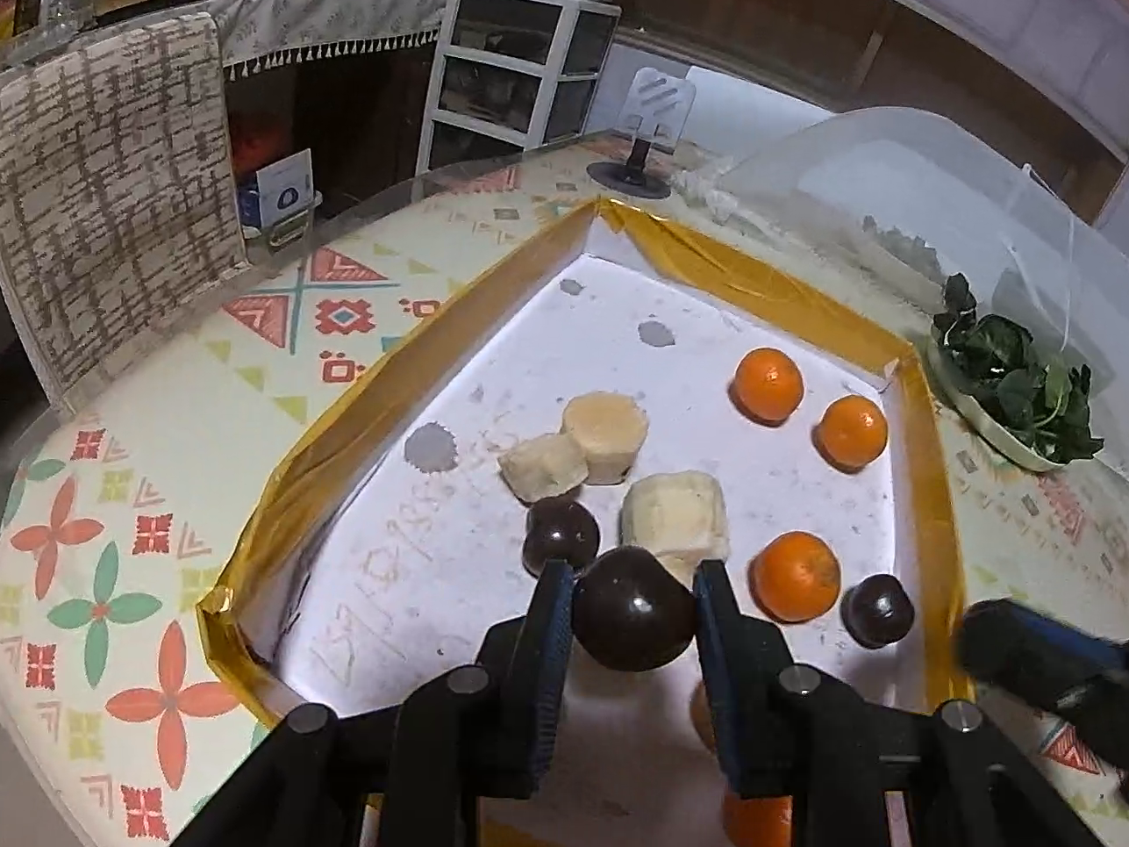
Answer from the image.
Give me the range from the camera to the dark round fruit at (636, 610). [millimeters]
118 millimeters.
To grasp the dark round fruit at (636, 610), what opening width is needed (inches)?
1.2 inches.
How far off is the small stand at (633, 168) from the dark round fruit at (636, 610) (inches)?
18.5 inches.
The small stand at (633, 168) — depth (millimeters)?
480 millimeters.
